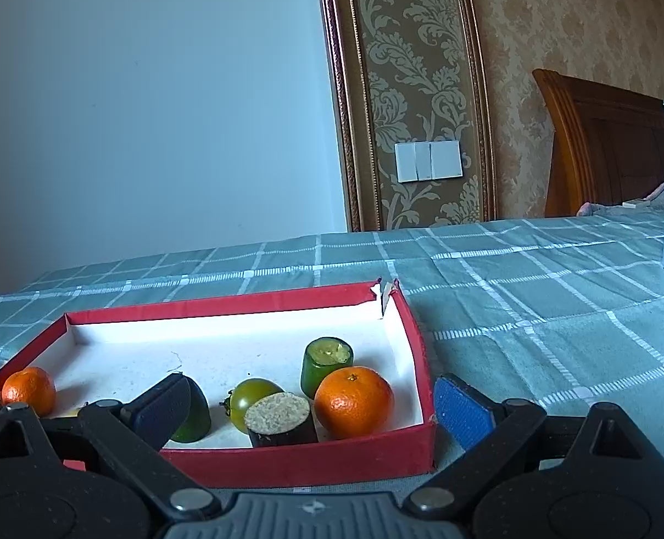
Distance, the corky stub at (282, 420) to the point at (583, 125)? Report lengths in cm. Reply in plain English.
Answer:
roughly 119.3 cm
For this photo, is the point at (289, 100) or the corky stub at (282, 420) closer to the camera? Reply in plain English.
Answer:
The corky stub at (282, 420), by the look of it.
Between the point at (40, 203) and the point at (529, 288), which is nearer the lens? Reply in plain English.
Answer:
Pretty sure it's the point at (529, 288).
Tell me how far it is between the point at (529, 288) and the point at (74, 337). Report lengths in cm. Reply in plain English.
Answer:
46.5 cm or so.
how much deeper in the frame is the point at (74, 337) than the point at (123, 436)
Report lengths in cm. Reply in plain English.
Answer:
The gap is 27.9 cm.
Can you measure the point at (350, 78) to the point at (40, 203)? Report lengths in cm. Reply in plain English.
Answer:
The distance is about 75.6 cm.
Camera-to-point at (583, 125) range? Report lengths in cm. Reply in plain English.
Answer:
Close to 97.2 cm.
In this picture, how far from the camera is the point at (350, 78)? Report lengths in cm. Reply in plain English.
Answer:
I'd say 81.1 cm.
